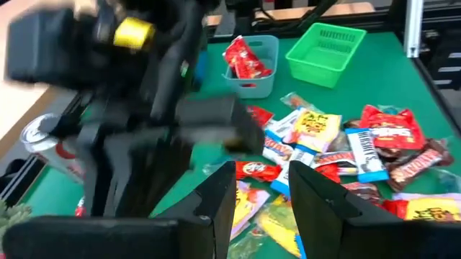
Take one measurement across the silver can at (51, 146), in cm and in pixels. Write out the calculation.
True size ≈ 11.8 cm
Edges: (33, 120), (75, 181)
Size in the image = √((75 - 33)² + (181 - 120)²) = 74 px
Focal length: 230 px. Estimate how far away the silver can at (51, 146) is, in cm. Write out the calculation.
Depth = focal length × true size / size in the image = 230 × 11.8 / 74 = 36.7 cm
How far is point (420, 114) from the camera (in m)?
0.393
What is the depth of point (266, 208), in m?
0.319
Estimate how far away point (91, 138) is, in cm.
15.1
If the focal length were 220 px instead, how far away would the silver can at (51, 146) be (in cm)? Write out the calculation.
Depth = focal length × true size / size in the image = 220 × 11.8 / 74 = 35.1 cm
